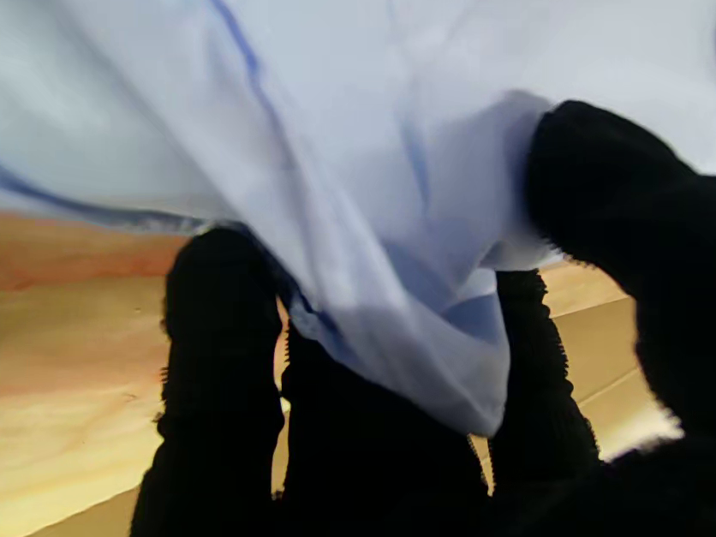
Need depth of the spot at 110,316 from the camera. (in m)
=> around 0.133 m
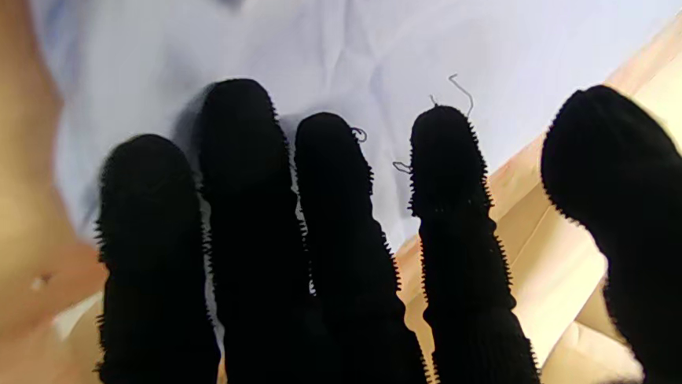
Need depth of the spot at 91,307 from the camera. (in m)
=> around 0.131 m
